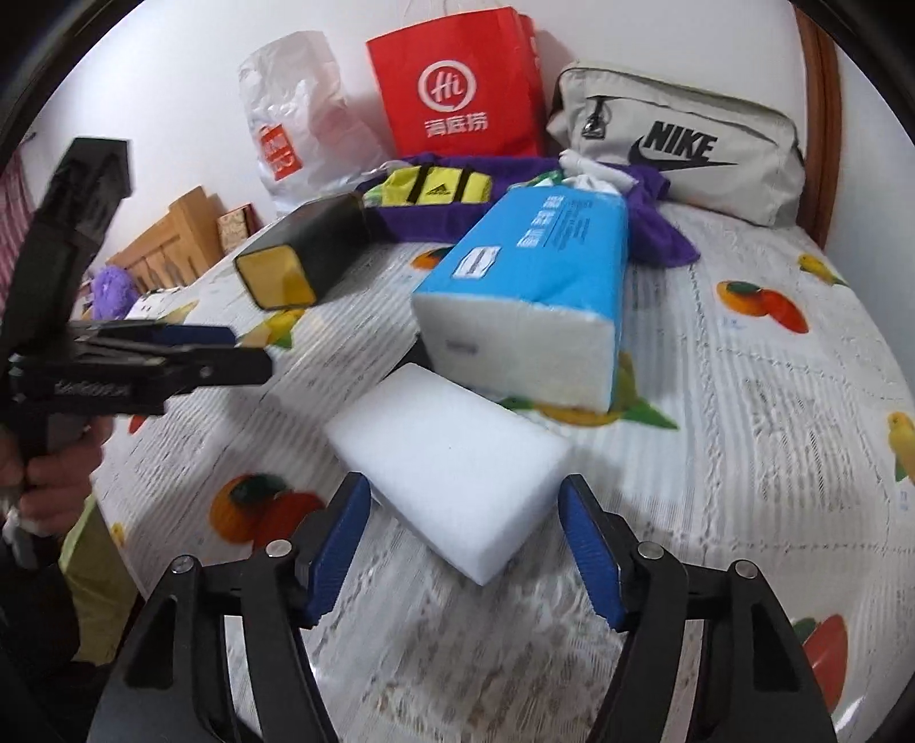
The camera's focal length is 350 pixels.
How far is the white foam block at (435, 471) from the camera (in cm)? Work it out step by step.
Physical span ≈ 5.2 cm
Edge pixels: (397, 518), (493, 402)
Span in the image = √((493 - 397)² + (518 - 402)²) = 151 px
Depth = focal length × physical span / span in the image = 350 × 5.2 / 151 = 12.1 cm
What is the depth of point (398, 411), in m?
0.13
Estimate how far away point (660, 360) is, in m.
0.17
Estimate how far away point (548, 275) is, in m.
0.13
